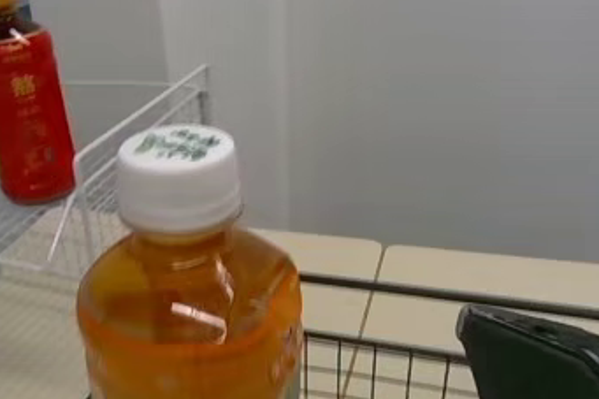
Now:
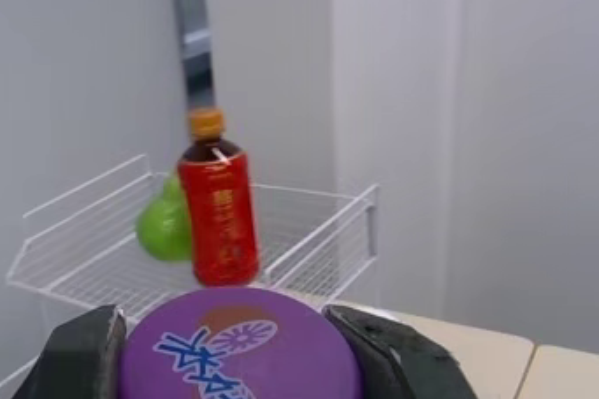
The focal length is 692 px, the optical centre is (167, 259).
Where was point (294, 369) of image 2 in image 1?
moved
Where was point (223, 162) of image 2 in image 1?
[20, 40]
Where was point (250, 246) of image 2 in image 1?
[65, 147]
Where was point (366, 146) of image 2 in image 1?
[197, 50]
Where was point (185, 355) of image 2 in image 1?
moved
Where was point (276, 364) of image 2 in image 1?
moved
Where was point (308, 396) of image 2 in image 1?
moved
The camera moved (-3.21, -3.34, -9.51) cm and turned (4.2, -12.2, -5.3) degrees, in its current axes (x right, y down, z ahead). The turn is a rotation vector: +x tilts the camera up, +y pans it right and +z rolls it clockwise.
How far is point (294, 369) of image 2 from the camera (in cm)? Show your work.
Match in image 1: it moved, so can't triangulate
Depth ~ 8.2 cm
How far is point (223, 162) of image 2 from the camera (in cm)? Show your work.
Match in image 1: (20, 40)
Lens distortion: small
Without the rotation = (20, 40) rotated by (-4.2, 12.2, 5.3) degrees = (188, 93)
Disparity in y = 93 - 162 = -69 px
Pixels from centre = 93 - 259 = -166 px
Depth = (focal length * move down - pixels from centre * move ahead) / disparity = (692 * (-3.34) - (-166) * (-9.51)) / (-69) = (-2311.28 - 1578.66) / (-69) = -3889.94 / (-69) = 56.4 cm
